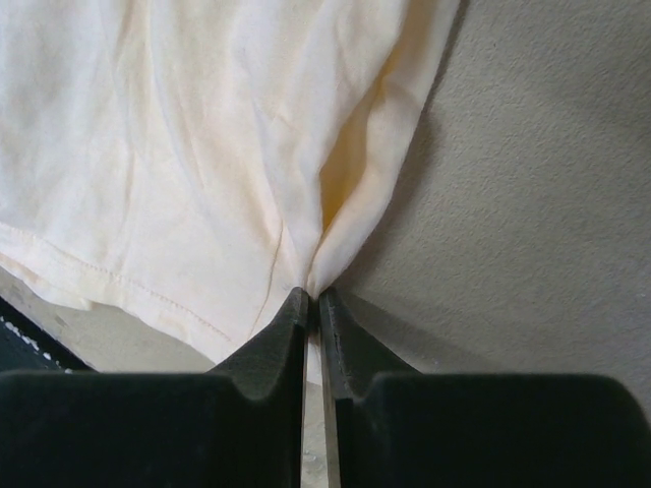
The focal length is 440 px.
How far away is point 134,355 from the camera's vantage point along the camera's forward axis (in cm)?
21.9

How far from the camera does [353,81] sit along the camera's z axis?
0.11 metres

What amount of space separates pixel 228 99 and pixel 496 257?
0.09 metres

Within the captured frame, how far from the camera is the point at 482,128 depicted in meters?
0.11

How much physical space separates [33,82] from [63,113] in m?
0.01

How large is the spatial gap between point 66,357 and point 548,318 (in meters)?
0.25

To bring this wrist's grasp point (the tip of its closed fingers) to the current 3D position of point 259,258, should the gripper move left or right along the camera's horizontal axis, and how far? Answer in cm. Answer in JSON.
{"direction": "left", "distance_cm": 1.9}

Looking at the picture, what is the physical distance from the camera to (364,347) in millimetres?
92

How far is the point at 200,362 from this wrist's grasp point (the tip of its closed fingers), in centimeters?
8.0

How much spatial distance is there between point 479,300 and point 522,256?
18 mm

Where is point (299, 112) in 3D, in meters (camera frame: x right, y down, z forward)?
(-0.007, -0.036, 0.122)

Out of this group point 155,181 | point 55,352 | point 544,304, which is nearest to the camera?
point 544,304

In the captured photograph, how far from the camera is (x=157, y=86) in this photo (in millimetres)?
145

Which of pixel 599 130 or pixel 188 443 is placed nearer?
pixel 188 443

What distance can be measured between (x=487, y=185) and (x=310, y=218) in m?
0.05

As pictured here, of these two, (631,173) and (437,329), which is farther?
(437,329)

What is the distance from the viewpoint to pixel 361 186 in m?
0.13

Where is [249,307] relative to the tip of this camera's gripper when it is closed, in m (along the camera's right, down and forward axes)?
(-0.025, 0.006, 0.017)

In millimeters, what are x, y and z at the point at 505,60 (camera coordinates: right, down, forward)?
(42, -43, 105)

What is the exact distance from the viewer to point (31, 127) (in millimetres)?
174

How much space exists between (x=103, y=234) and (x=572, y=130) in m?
0.17

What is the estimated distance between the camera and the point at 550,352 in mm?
126

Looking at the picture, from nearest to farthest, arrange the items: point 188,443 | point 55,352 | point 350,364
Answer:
1. point 188,443
2. point 350,364
3. point 55,352

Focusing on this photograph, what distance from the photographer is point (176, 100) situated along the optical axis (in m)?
0.14

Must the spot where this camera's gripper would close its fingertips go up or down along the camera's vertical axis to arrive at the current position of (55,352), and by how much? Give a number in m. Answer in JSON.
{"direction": "down", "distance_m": 0.046}

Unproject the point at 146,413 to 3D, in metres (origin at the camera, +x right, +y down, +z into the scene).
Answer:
(-0.013, 0.013, 0.032)

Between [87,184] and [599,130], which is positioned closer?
[599,130]
